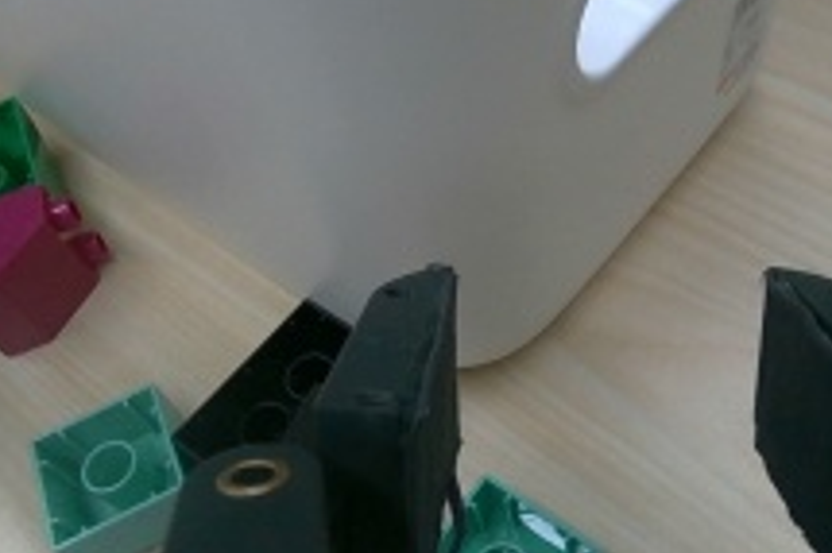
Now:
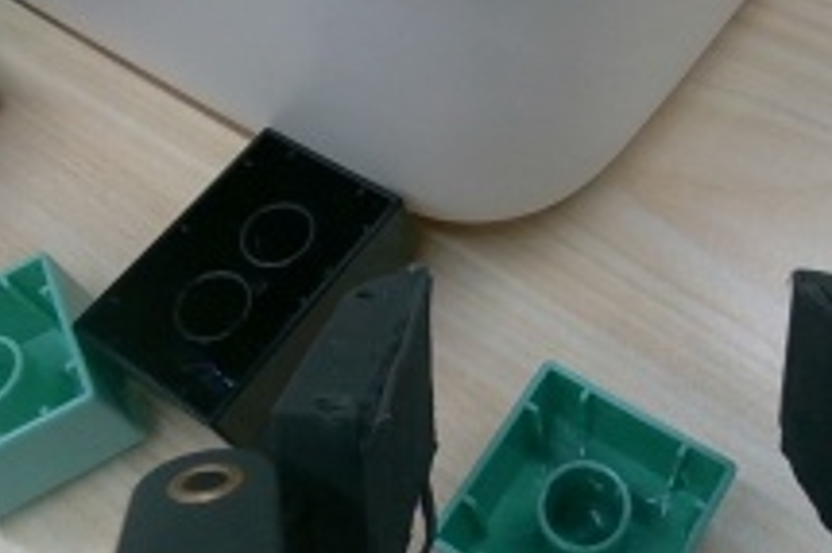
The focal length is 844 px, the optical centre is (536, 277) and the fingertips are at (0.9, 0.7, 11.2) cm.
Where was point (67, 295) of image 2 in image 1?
[167, 413]
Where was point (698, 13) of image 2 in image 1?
[625, 193]
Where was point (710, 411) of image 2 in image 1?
[604, 508]
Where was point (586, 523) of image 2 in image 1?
out of view
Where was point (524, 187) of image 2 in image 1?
[491, 333]
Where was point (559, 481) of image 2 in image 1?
out of view
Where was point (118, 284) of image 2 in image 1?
[203, 407]
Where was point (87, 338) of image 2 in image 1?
[180, 446]
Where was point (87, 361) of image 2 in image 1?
[180, 462]
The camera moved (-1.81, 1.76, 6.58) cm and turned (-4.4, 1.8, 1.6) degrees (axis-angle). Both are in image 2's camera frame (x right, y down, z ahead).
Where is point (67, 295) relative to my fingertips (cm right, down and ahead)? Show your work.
In image 1: (167, 413)
Lens distortion: small
Without the rotation = (167, 413) rotated by (4.4, -1.8, -1.6) degrees = (142, 359)
Shift in x = 142 − 67 = 75 px
Pixels from centre = 142 − 536 = -394 px
Depth = (focal length × move right − pixels from centre × move ahead) ÷ shift = (844 × (-1.81) − (-394) × 6.58) ÷ 75 = (-1527.64 − (-2592.52)) ÷ 75 = 1064.88 ÷ 75 = 14.2 cm
Right of the camera = (x − centre x) × depth ÷ focal length = (67 − 536) × 14.2 ÷ 844 = -7.9 cm
Down from the camera = (y − centre y) × depth ÷ focal length = (295 − 277) × 14.2 ÷ 844 = 0.3 cm
From the fingertips = (right, down, depth) − fingertips = (-7.9, 0.3, 14.2) − (0.9, 0.7, 11.2) = (-8.8, -0.4, 3.0) cm
If I closed now, would that point be between the fingertips? no
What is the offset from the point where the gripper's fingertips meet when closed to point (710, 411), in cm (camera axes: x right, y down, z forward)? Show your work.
In image 1: (604, 508)
Lens distortion: small
Without the rotation = (604, 508) rotated by (4.4, -1.8, -1.6) degrees = (582, 438)
Shift in x = 582 − 710 = -128 px
Pixels from centre = 582 − 536 = 46 px
Depth = (focal length × move right − pixels from centre × move ahead) ÷ shift = (844 × (-1.81) − 46 × 6.58) ÷ (-128) = (-1527.64 − 302.68) ÷ (-128) = -1830.32 ÷ (-128) = 14.3 cm
Right of the camera = (x − centre x) × depth ÷ focal length = (710 − 536) × 14.3 ÷ 844 = 2.9 cm
Down from the camera = (y − centre y) × depth ÷ focal length = (411 − 277) × 14.3 ÷ 844 = 2.3 cm
From the fingertips = (right, down, depth) − fingertips = (2.9, 2.3, 14.3) − (0.9, 0.7, 11.2) = (2.0, 1.6, 3.1) cm
If I closed now, would that point be between the fingertips? no
